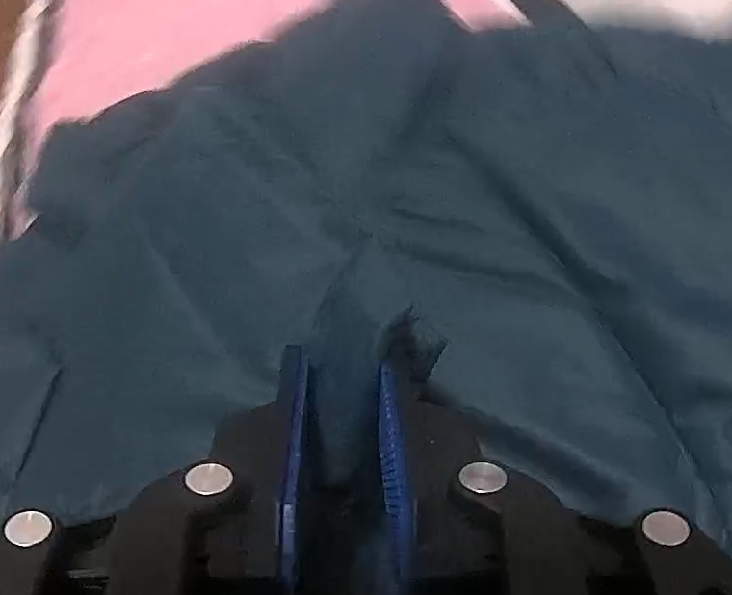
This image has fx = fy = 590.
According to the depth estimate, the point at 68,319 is 24.8 cm from the camera.
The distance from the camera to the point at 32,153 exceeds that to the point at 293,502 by 29.8 cm.
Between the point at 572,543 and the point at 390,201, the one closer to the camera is the point at 572,543.
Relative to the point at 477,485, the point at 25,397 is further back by 14.7 cm.
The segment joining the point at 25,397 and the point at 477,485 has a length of 22.0 cm.
